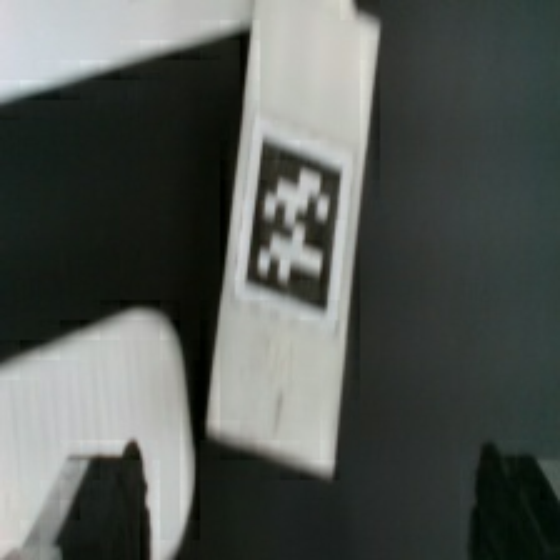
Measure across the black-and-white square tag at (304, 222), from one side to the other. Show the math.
Physical size ≈ 2.4 cm
Opposite edges: (243, 215), (343, 227)
Size in the image = √((343 - 243)² + (227 - 215)²) = 101 px
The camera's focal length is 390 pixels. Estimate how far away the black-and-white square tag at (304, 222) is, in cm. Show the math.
Distance from the camera = focal length × physical size / size in the image = 390 × 2.4 / 101 = 9.3 cm
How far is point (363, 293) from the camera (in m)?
0.12
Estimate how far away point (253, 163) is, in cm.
9.4
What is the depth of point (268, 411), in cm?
9.0
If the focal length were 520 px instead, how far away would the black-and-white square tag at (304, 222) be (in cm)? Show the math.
Distance from the camera = focal length × physical size / size in the image = 520 × 2.4 / 101 = 12.4 cm
